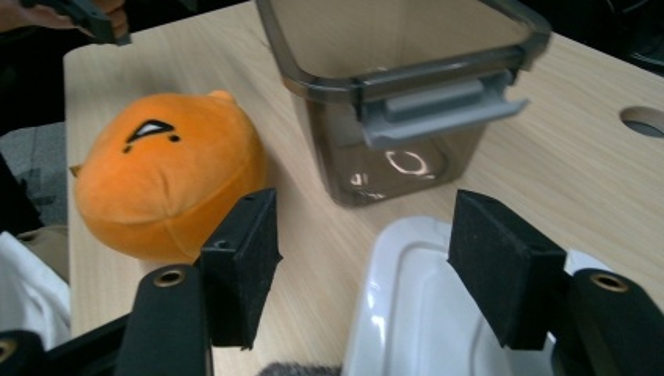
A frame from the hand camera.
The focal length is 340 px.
[request] Horizontally speaking, does the grey lid handle need to move left or right to be in the middle of the image?
a) left
b) right
[reply] a
[request] If the orange plush stays put, which way does the grey lid handle go to reach it, right or left?
a) right
b) left
[reply] b
